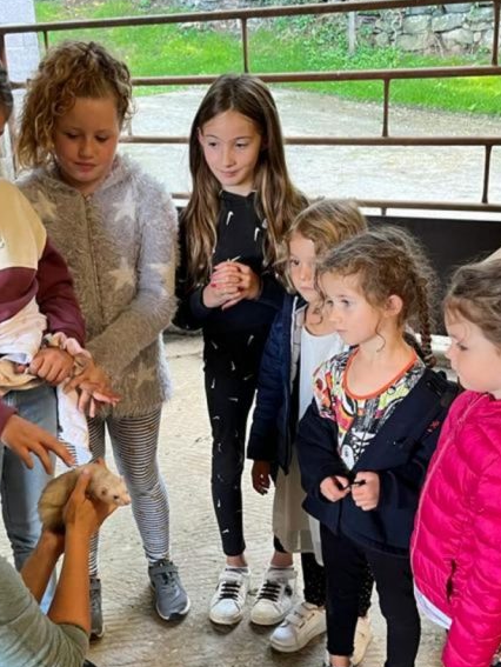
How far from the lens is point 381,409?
5.20 feet

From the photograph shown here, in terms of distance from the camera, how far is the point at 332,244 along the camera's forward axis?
5.68ft

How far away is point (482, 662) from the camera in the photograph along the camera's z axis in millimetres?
1326

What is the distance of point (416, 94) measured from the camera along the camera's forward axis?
39.5ft

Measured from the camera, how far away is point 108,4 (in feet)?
53.6

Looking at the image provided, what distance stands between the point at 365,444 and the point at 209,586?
955mm

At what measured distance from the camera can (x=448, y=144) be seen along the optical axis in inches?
155

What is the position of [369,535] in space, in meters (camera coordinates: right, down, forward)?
(0.22, 0.37, 1.58)

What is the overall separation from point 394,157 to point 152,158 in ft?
7.99

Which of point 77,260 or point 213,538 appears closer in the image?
point 77,260

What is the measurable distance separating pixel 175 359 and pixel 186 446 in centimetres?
102

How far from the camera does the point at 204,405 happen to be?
364 centimetres

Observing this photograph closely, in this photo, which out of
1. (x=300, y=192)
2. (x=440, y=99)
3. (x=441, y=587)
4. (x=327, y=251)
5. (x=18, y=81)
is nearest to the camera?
(x=441, y=587)

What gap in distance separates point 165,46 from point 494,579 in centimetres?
1389

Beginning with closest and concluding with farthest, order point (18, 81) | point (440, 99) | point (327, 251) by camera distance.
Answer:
point (327, 251) < point (18, 81) < point (440, 99)

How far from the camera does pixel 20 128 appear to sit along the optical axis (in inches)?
72.8

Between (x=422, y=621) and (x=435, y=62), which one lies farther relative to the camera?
(x=435, y=62)

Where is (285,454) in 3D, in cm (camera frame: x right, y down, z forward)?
(8, 27, 191)

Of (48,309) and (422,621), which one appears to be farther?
(422,621)

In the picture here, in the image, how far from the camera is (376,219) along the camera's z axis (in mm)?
4335

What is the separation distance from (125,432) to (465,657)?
1.02m

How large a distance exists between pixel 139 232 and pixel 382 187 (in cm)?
593

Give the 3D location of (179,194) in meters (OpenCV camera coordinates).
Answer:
(-0.39, -0.74, 4.80)
